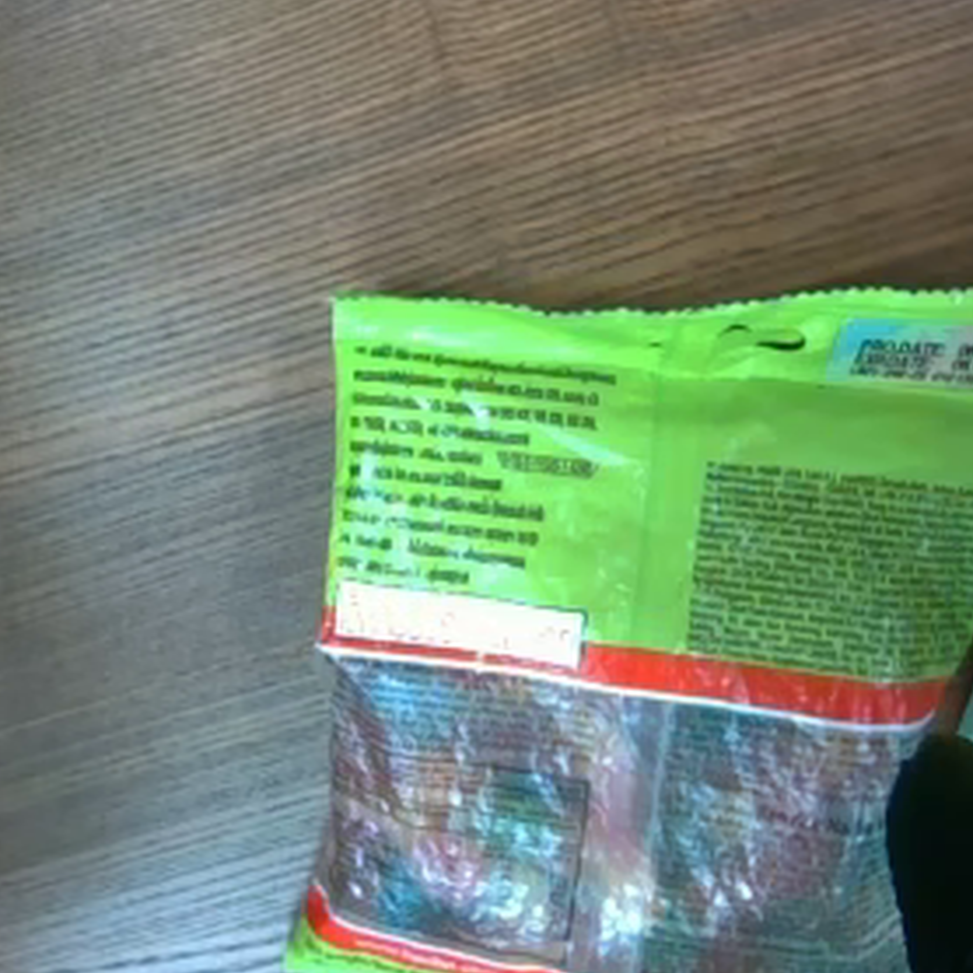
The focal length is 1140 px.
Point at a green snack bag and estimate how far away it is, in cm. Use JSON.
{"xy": [684, 502], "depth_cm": 22.0}
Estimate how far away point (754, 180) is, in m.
0.24
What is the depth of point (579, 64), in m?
0.24
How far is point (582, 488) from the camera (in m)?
0.22
